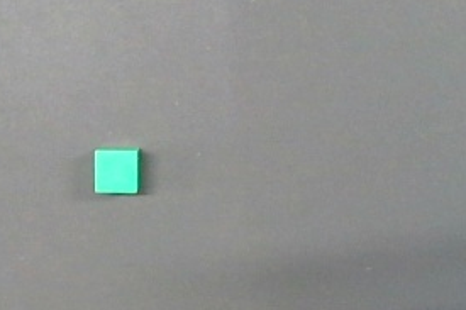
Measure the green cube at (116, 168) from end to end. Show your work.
Real span: about 3.6 cm
Endpoints: (116, 149), (116, 193)
Apparent span = 193 - 149 = 44 px
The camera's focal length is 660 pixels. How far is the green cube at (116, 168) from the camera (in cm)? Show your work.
Distance = focal length * real span / apparent span = 660 * 3.6 / 44 = 54.0 cm
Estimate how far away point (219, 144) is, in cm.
57.3
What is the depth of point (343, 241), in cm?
59.0
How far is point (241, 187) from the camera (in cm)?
58.1
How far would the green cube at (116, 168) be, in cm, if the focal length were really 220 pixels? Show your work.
Distance = focal length * real span / apparent span = 220 * 3.6 / 44 = 18.0 cm
